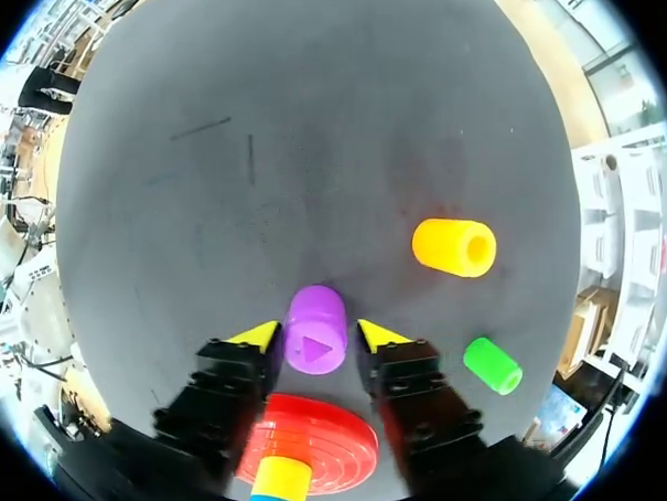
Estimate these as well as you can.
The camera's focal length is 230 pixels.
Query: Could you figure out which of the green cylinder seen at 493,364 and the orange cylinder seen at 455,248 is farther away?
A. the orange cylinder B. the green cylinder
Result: B.
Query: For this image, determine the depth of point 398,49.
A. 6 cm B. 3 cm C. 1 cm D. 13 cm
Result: D.
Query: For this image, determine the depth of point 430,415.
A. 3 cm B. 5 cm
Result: B.
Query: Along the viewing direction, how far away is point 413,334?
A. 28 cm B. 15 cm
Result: B.
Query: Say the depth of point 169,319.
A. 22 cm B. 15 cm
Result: B.
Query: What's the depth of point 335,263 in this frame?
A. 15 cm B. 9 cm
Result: A.
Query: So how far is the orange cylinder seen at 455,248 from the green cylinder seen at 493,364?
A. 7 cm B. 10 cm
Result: B.
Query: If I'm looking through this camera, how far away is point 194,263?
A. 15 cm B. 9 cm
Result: A.
